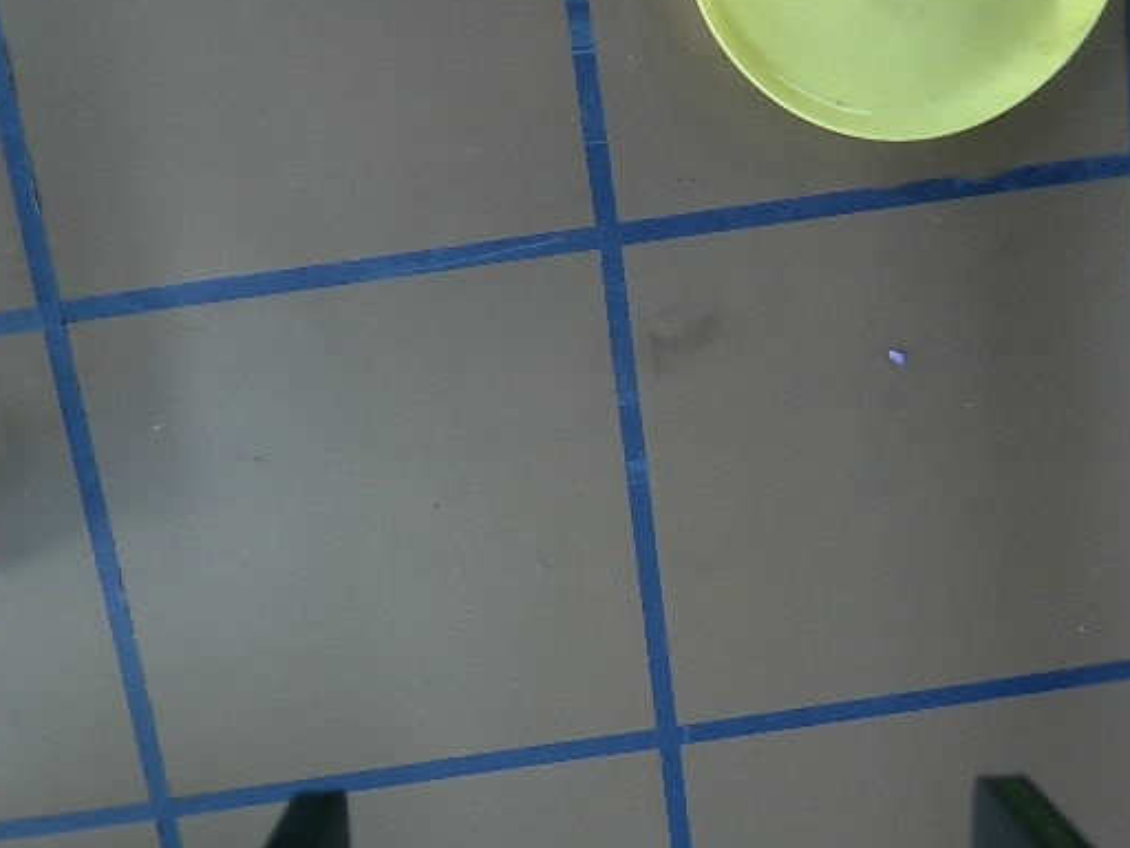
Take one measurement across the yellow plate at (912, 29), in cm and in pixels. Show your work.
Physical span ≈ 15.9 cm
Edge pixels: (707, 18), (1095, 18)
Apparent span = 1095 − 707 = 388 px
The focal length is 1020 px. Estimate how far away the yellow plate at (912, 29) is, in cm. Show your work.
Distance from the camera = focal length × physical span ÷ apparent span = 1020 × 15.9 ÷ 388 = 41.8 cm
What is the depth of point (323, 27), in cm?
42.0
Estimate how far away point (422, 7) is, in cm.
42.0
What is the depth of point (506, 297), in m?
0.446
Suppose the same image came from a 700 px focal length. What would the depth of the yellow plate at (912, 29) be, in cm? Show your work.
Distance from the camera = focal length × physical span ÷ apparent span = 700 × 15.9 ÷ 388 = 28.7 cm
